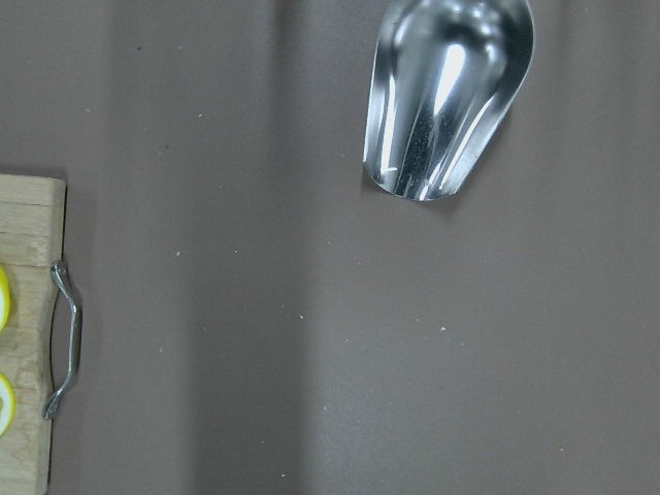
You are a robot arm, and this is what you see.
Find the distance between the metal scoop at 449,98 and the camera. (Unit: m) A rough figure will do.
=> From where the picture was taken, the metal scoop at 449,98 is about 0.32 meters away.
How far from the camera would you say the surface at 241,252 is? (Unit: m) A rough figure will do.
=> From where the picture was taken, the surface at 241,252 is about 0.35 meters away.
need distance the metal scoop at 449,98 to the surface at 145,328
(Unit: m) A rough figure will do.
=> distance from the metal scoop at 449,98 to the surface at 145,328 is roughly 0.27 meters
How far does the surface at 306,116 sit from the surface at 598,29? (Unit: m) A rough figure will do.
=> In the real scene, the surface at 598,29 and the surface at 306,116 are separated by 0.21 meters, point to point.
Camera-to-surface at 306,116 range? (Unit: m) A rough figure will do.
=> The camera's distance to the surface at 306,116 comes out to 0.35 meters.
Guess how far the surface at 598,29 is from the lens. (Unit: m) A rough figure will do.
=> The distance from the camera to the surface at 598,29 is 0.33 meters.
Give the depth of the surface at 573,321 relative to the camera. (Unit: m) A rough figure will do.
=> Relative to the camera, the surface at 573,321 sits at a depth of 0.34 meters.
